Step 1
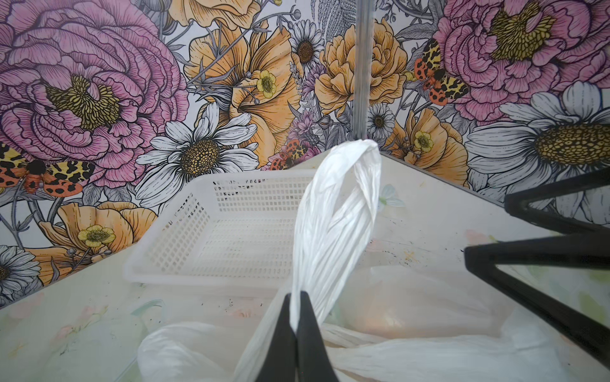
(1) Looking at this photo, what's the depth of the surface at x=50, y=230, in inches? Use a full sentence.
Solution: As far as I can tell, the surface at x=50, y=230 is 17.9 in from the camera.
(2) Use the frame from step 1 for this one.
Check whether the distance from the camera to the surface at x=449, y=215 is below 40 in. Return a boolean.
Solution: true
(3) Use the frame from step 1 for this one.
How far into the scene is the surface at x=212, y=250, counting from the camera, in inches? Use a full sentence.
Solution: Measured from the camera, the surface at x=212, y=250 is 18.7 in away.
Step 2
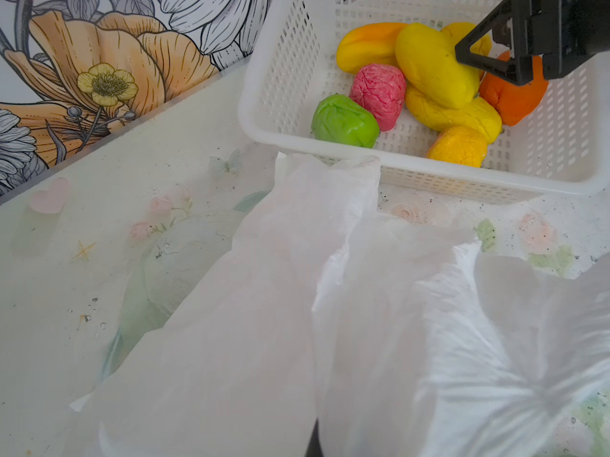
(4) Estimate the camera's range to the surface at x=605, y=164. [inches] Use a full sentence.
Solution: Looking through the camera, the surface at x=605, y=164 is about 9.9 in away.
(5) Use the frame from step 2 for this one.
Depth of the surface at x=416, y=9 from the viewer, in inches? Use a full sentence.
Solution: From the lens, the surface at x=416, y=9 is about 16.0 in away.
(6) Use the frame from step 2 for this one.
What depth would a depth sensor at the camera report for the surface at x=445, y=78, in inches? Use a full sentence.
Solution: The estimated depth of the surface at x=445, y=78 from the camera is 13.4 in.
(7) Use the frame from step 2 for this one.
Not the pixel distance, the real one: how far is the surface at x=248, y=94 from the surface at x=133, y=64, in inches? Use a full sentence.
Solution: In the real scene, the surface at x=248, y=94 and the surface at x=133, y=64 are separated by 8.5 in, point to point.
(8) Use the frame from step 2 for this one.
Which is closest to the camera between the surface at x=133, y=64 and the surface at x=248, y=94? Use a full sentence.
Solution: Measured from the camera, the closer of the surface at x=133, y=64 and the surface at x=248, y=94 is the surface at x=248, y=94.
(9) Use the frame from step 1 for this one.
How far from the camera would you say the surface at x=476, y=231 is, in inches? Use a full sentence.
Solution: The distance from the camera to the surface at x=476, y=231 comes out to 17.1 in.
